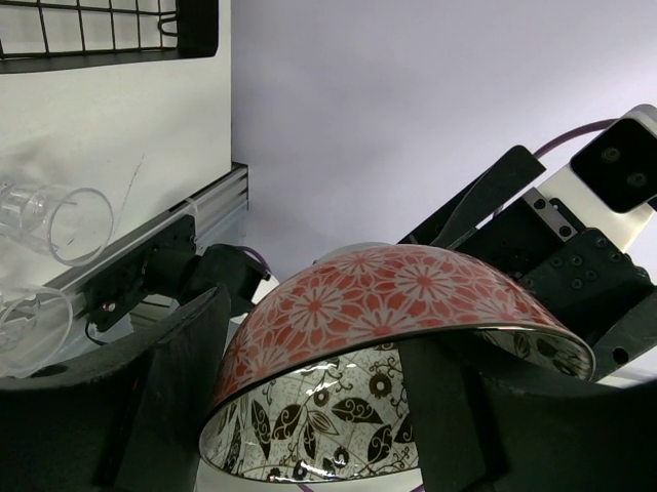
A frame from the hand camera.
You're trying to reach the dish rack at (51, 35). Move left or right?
left
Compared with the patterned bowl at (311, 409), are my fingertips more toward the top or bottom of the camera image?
top
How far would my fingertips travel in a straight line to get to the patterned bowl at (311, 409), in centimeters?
approximately 6.0 centimeters
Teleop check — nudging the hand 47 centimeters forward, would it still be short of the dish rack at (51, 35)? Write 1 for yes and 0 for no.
0
